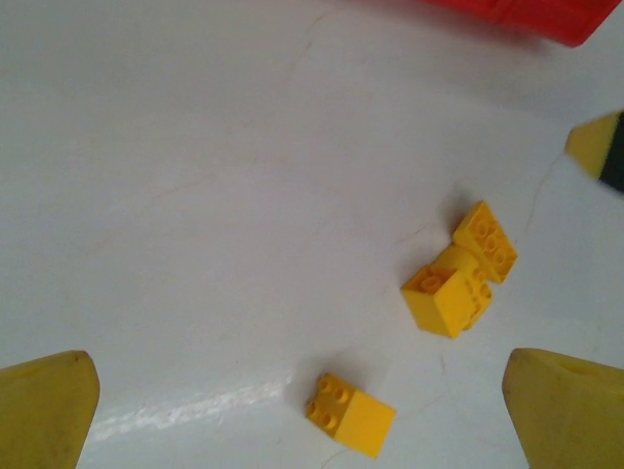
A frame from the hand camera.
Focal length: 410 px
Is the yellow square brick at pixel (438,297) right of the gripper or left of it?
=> right
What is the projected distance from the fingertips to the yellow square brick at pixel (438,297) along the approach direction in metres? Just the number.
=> 0.155
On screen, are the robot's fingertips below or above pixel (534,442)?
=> above
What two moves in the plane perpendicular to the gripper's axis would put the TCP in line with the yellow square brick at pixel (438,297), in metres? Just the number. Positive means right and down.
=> 0.096, 0.094
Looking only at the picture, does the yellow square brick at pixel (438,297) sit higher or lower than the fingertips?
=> higher
